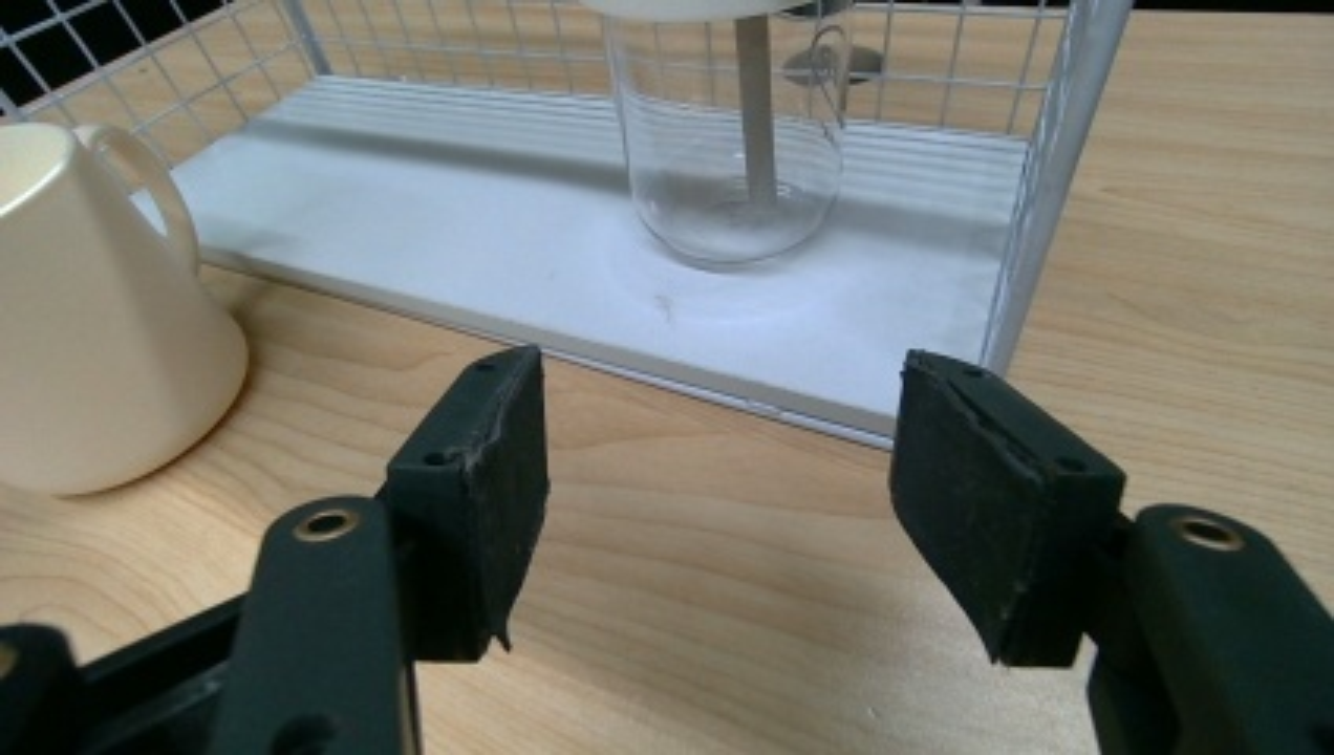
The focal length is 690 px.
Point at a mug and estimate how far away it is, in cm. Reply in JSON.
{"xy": [124, 347], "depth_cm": 20.4}
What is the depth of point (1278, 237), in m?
0.231
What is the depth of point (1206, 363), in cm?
20.0
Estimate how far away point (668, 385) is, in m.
0.217
